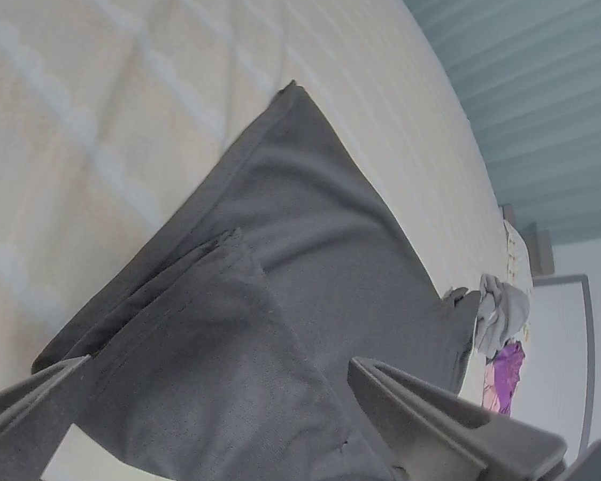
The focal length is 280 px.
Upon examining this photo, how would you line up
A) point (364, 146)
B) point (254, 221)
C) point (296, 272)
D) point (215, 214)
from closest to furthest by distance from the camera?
1. point (215, 214)
2. point (254, 221)
3. point (296, 272)
4. point (364, 146)

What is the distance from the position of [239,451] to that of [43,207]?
195 millimetres

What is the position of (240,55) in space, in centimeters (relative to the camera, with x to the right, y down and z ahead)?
(-4.4, -16.1, 21.1)

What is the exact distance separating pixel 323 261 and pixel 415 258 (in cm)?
18.8

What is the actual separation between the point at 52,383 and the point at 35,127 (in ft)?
0.430

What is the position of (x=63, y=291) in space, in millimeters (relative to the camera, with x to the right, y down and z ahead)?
(-115, 27, 104)

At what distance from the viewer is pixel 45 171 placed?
100 millimetres

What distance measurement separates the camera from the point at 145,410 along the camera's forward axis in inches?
4.82

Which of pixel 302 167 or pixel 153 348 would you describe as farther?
pixel 302 167

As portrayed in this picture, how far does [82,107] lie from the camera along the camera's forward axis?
11.5 cm

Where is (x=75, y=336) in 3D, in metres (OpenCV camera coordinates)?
(-0.107, 0.050, 0.104)

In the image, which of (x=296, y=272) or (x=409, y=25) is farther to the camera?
(x=409, y=25)

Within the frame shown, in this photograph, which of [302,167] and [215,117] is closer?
[215,117]

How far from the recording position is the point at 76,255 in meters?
0.111

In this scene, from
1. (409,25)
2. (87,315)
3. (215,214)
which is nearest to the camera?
(87,315)

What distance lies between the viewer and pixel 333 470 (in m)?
0.228

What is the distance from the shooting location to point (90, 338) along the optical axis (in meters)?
0.106

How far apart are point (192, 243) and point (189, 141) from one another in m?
0.069

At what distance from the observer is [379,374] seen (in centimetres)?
8.9

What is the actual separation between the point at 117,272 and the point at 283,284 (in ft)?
0.383

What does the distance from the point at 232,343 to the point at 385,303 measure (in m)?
0.198

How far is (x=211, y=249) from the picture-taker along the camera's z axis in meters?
0.165

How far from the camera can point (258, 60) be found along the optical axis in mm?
226
